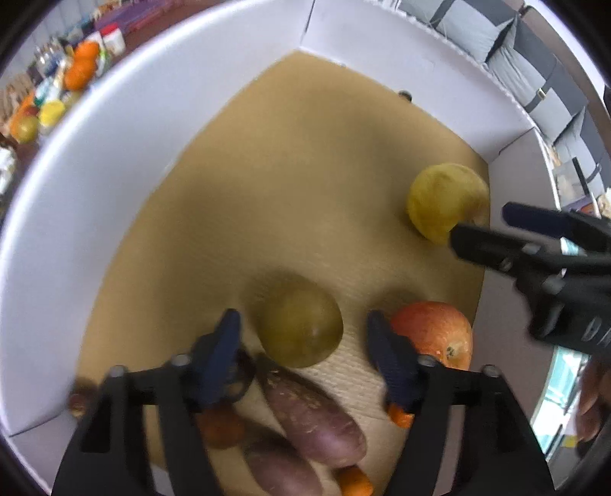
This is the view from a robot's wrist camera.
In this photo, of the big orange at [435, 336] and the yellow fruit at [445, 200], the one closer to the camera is the big orange.
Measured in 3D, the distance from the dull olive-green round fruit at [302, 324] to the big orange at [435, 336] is 2.8in.
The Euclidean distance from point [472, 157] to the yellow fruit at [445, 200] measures 6.9in.
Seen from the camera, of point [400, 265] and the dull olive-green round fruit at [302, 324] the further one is point [400, 265].
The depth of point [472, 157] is 8.7in.
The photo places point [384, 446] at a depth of 5.3in.
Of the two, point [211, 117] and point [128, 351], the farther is point [211, 117].
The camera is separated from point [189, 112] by 5.3in.
